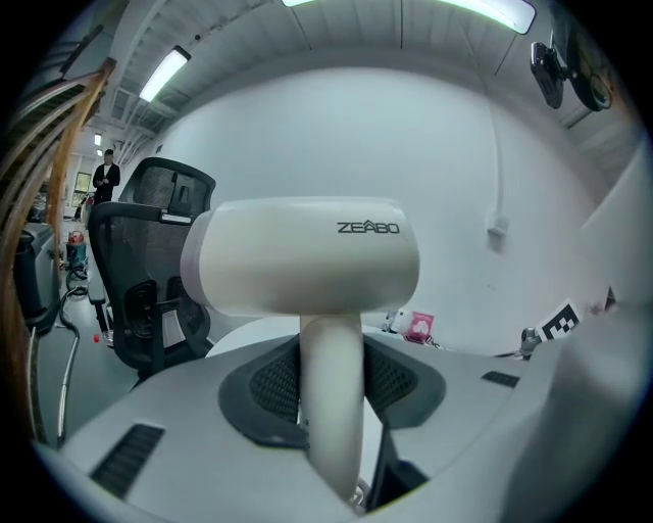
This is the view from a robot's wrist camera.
From where the picture was taken, the barrel seen at (307,256) is about 7.1 centimeters away.
From where the picture was taken, the surface at (438,290) is about 53.6 centimeters away.
From where the picture was taken, the surface at (256,312) is about 8.2 centimeters away.
